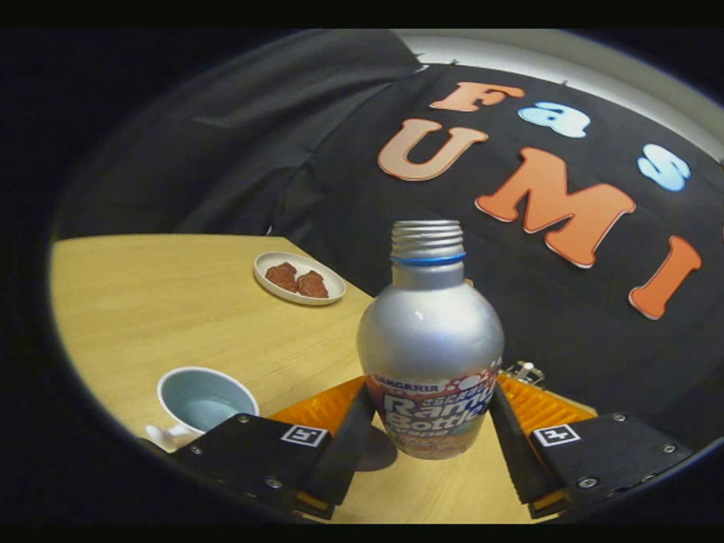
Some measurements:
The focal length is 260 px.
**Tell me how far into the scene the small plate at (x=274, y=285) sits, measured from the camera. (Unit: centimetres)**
51.0

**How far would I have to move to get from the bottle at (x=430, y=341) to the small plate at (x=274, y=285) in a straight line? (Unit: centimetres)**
46.6

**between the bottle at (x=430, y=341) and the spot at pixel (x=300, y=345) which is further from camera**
spot at pixel (x=300, y=345)

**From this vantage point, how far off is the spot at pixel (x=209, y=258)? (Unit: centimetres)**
52.2

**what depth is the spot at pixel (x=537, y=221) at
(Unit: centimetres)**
57.3

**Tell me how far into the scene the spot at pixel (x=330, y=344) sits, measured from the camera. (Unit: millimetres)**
450

